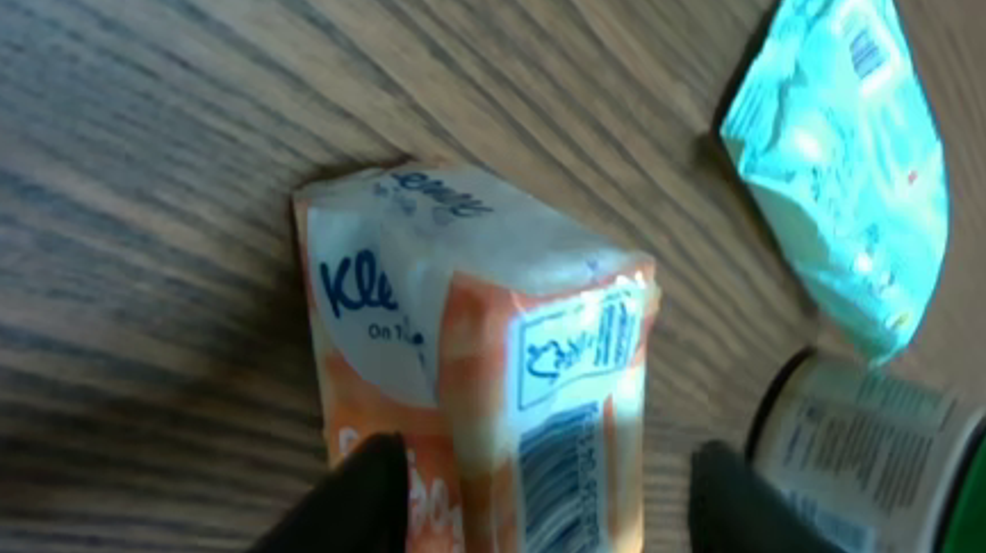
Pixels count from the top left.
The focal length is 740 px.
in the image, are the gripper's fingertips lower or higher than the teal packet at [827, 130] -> lower
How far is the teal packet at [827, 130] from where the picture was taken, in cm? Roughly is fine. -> 19
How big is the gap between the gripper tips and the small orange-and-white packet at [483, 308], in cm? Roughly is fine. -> 3
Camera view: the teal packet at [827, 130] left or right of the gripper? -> right
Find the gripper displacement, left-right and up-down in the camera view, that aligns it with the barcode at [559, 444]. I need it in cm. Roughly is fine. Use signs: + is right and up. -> +0, +1
